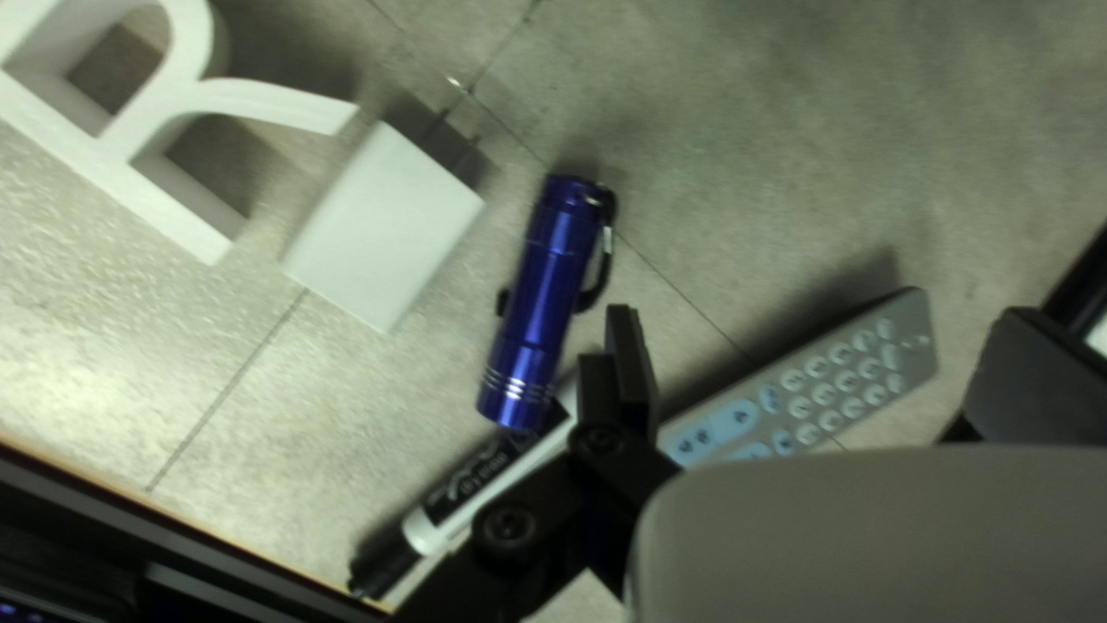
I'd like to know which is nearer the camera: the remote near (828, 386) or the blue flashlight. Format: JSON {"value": "blue flashlight"}
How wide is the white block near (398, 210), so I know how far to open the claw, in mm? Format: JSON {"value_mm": 38}
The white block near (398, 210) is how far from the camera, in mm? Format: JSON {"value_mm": 181}
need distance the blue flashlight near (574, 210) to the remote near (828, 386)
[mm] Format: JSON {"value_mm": 140}
